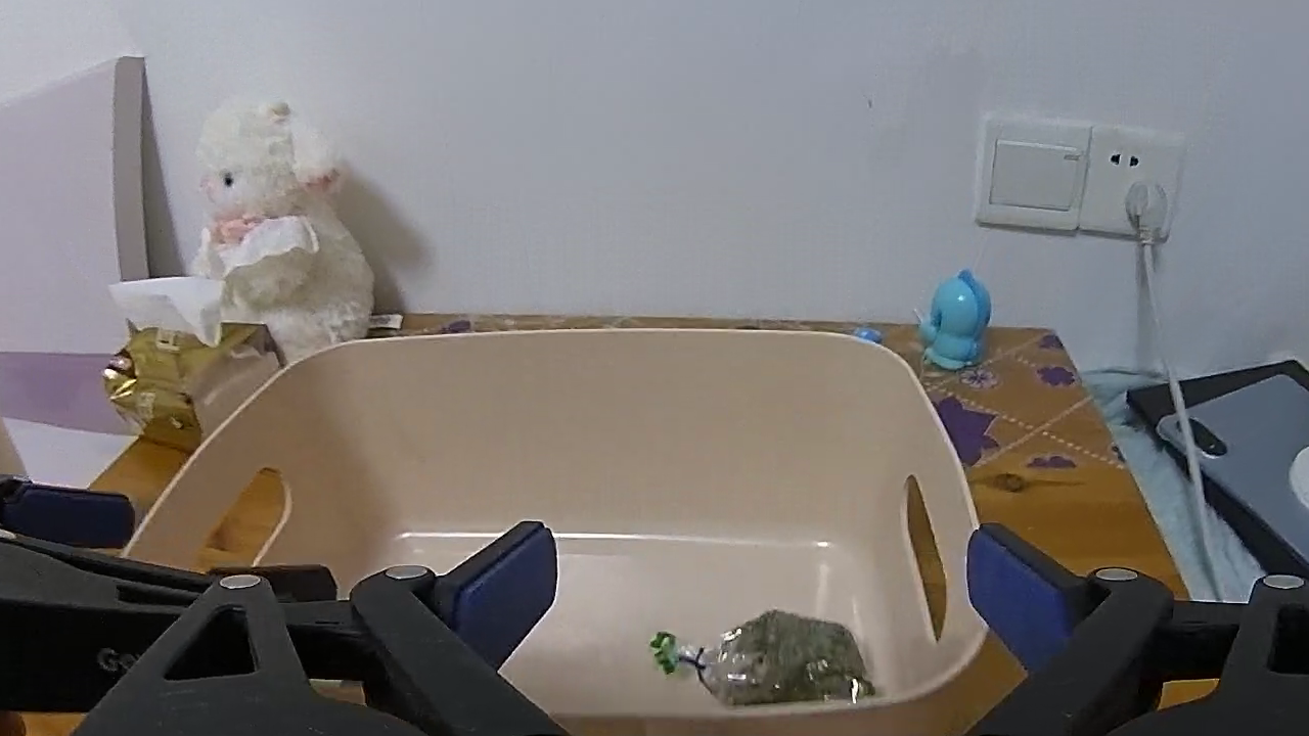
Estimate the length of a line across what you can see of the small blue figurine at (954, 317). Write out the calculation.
Physical size ≈ 7.4 cm
Edges: (944, 368), (965, 270)
Apparent size = sqrt((965 - 944)^2 + (368 - 270)^2) = 100 px
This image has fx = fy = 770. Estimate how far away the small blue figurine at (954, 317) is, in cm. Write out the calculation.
Distance = focal length * physical size / apparent size = 770 * 7.4 / 100 = 57.0 cm
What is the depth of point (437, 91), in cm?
55.4
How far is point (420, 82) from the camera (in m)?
0.551
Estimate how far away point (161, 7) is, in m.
0.504
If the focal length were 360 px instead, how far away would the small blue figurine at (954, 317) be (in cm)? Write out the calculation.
Distance = focal length * physical size / apparent size = 360 * 7.4 / 100 = 26.6 cm
